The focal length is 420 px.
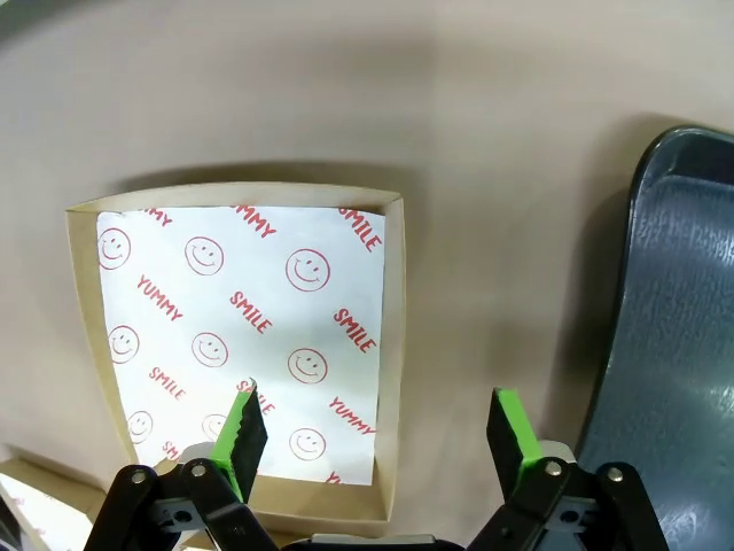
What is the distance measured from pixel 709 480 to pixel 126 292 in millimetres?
352

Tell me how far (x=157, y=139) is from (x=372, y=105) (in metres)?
0.087

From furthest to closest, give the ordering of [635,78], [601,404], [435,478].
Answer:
[435,478] > [601,404] > [635,78]

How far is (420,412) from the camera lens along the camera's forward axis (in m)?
0.178

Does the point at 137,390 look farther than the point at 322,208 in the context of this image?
Yes

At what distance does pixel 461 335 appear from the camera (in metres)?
0.164

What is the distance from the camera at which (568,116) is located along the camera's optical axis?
13.2 centimetres

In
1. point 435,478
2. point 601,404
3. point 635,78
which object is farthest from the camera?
point 435,478

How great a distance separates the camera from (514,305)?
0.158 meters

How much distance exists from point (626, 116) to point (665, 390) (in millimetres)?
130

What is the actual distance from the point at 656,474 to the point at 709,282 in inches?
4.57

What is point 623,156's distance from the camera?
5.31 inches

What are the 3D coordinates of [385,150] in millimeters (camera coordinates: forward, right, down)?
(142, 5, -47)

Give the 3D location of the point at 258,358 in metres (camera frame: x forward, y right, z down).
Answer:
(0.173, -0.049, 0.032)

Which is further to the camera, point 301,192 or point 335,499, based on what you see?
point 335,499

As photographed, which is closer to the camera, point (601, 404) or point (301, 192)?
point (301, 192)

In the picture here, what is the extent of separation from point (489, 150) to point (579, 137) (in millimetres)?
36

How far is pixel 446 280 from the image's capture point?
15.7 cm

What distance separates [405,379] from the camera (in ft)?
0.567

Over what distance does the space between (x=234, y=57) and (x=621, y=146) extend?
150 mm

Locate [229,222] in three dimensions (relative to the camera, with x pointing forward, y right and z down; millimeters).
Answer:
(152, -55, -24)

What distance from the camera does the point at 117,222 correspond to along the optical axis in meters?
0.152

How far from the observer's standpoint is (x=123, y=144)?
14.7 cm
